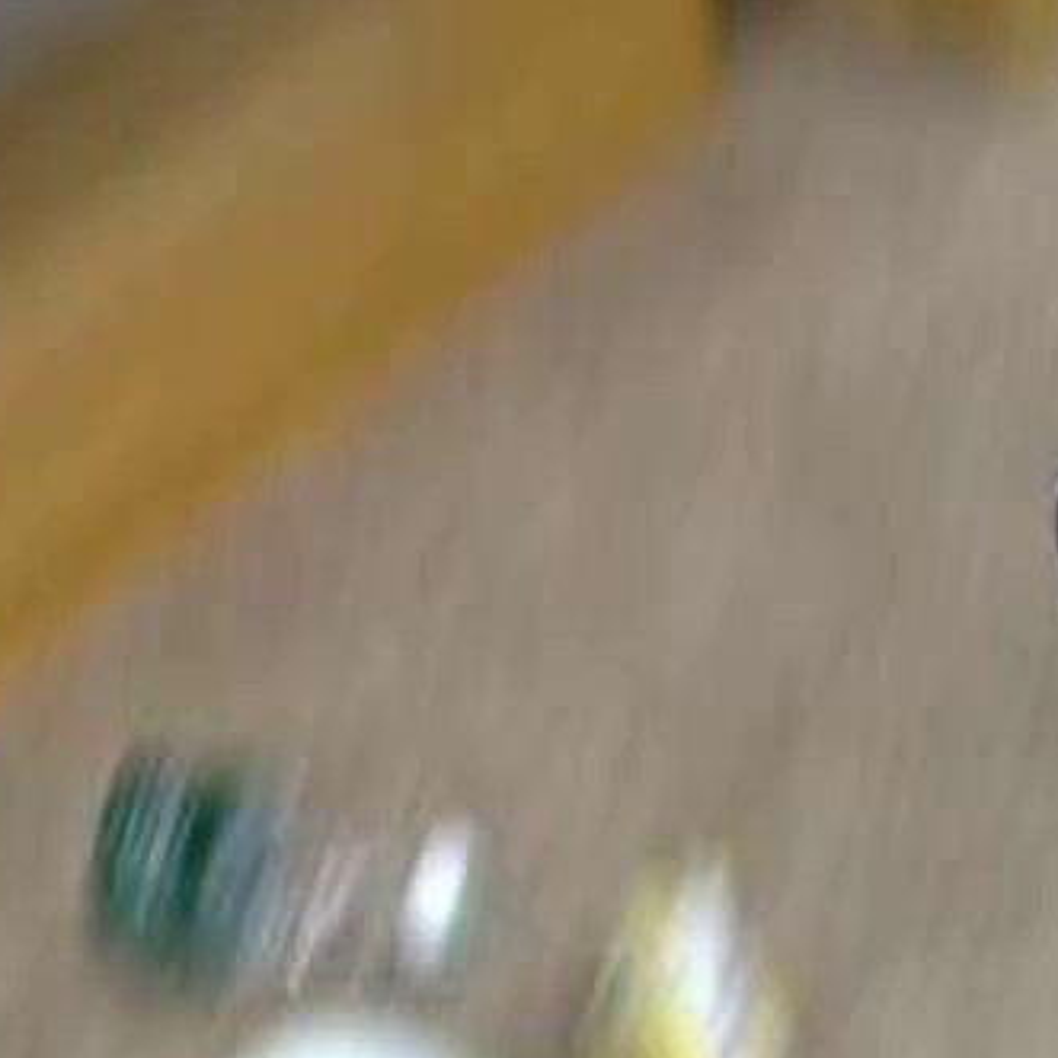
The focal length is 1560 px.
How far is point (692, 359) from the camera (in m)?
0.753
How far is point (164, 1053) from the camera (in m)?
0.603
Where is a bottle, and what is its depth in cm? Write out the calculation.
Position in the image: (222, 883)
Endpoints: (93, 855), (469, 909)
Span in pixels = √((469 - 93)² + (909 - 855)²) = 380 px
Physical span ≈ 14.8 cm
Depth = focal length · physical span / span in pixels = 1560 · 14.8 / 380 = 60.8 cm
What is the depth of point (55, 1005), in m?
0.637
